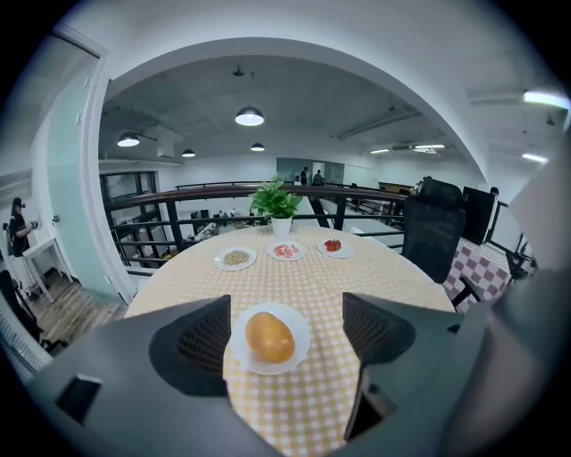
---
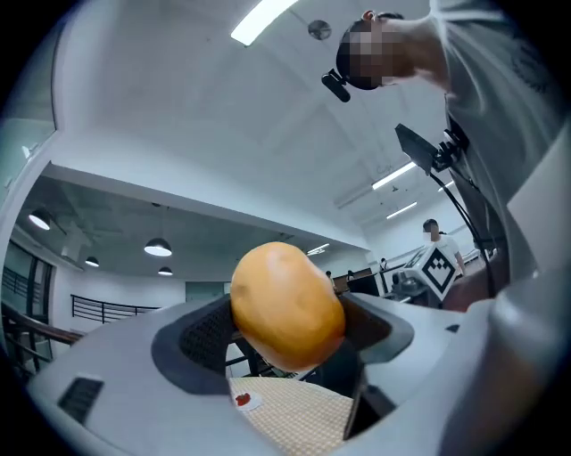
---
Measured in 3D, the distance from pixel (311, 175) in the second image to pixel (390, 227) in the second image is 181.7in.
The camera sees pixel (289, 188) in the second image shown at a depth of 97.8in.
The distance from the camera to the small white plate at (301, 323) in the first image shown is 9.7in.
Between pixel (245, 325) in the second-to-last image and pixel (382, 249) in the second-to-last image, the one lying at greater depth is pixel (382, 249) in the second-to-last image.
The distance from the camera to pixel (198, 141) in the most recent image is 54.9in.
